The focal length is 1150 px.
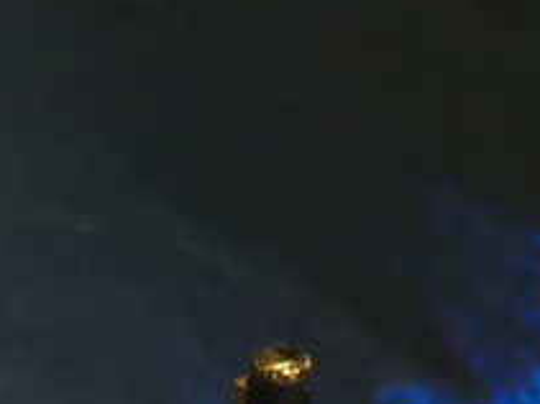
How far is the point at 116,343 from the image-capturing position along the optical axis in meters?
0.39

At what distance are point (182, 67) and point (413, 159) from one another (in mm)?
108

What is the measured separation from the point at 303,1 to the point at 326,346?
196 millimetres

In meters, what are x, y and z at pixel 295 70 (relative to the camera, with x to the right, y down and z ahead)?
(0.011, -0.059, 0.525)

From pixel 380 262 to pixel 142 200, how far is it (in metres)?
0.10

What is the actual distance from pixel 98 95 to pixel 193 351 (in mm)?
120

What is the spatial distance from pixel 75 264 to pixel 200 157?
8.3cm

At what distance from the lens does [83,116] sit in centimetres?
45.4

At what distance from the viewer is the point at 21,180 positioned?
0.42m

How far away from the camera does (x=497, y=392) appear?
1.490ft

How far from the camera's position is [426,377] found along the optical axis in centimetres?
44.4

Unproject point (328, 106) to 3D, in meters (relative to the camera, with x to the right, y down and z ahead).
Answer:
(0.025, -0.042, 0.519)

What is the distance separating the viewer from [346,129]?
0.52m

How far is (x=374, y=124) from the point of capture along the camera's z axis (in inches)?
20.63

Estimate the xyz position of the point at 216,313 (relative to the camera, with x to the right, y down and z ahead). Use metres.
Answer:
(-0.019, 0.040, 0.421)

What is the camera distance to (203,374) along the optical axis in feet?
1.32

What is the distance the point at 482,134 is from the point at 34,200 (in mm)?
227

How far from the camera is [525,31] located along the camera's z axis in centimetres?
61.8
